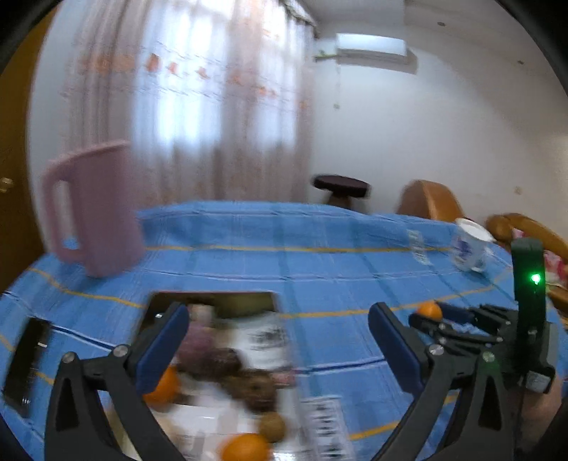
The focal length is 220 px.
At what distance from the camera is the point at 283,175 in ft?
6.850

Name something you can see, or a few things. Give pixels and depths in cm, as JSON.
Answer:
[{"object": "orange", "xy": [164, 386], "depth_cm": 13.0}]

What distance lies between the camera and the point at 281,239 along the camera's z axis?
406mm

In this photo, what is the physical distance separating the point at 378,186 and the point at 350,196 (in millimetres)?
581

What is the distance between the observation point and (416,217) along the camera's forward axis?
46.0cm

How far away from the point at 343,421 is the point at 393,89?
9.063 ft

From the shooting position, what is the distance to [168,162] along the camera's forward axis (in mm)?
984

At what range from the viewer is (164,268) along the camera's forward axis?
1.054 feet

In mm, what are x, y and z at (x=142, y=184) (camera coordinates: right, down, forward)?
(-640, -273, 858)

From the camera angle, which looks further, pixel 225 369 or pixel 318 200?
pixel 318 200

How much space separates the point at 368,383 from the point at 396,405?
0.132 feet

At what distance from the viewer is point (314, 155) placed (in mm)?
2464

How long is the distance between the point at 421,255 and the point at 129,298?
0.555m

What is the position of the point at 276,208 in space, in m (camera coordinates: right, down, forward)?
(-0.002, -0.069, 0.437)

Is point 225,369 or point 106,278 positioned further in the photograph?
point 106,278

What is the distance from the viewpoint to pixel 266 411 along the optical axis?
0.137 m

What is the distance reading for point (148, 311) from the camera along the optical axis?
0.199 m

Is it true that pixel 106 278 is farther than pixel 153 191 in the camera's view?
No
